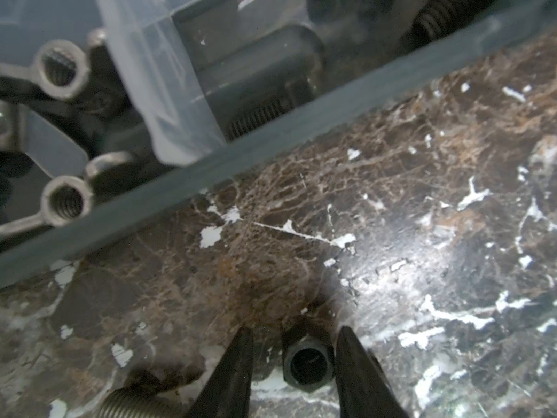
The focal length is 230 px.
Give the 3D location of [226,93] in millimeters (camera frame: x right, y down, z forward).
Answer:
(-20, -42, 93)

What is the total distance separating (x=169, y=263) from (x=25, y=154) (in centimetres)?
6.7

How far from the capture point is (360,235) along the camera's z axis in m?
0.098

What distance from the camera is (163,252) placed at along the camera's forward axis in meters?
0.103

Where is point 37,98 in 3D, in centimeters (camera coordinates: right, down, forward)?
(-8.4, -3.6, 8.8)

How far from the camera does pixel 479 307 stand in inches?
3.85

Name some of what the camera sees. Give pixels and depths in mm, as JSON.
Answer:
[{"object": "dark hex nut", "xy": [308, 365], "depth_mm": 96}]

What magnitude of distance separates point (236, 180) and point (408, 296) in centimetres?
8.7

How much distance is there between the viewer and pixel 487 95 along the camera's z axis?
9.0 centimetres

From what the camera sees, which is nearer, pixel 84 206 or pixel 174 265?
pixel 84 206

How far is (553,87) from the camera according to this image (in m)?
0.088

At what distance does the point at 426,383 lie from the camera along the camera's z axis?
10.2 cm

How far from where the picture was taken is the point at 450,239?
96 mm

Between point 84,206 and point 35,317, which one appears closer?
point 84,206

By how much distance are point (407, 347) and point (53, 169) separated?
15.7cm

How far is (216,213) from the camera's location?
0.100 metres

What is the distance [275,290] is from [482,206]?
9.5cm
